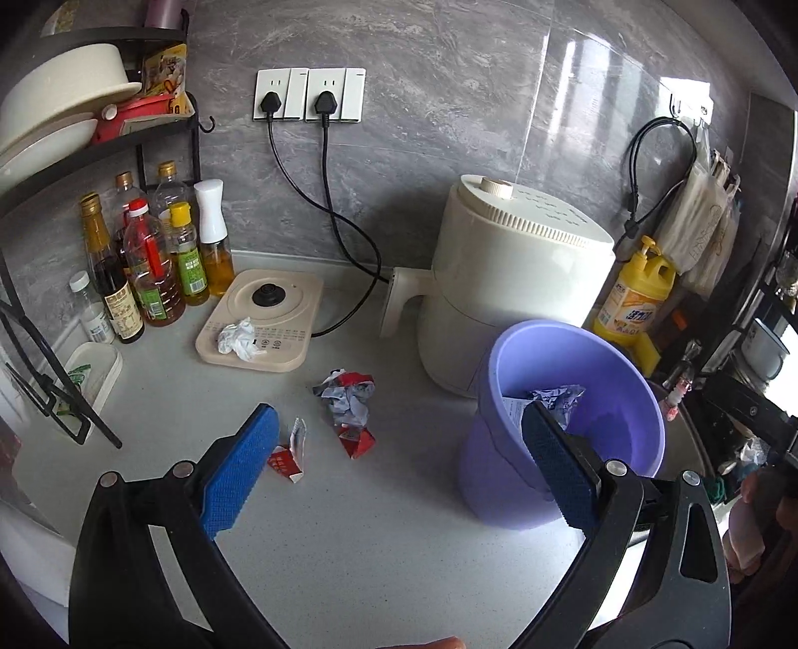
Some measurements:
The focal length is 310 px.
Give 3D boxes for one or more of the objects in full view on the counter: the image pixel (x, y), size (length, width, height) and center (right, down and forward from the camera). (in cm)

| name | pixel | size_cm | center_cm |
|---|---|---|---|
| red torn wrapper | [356, 442] | [3.9, 2.7, 3.4] | [-4.9, 12.5, 32.4] |
| red silver crumpled wrapper | [345, 393] | [8.2, 5.9, 5.8] | [-4.9, 10.0, 33.5] |

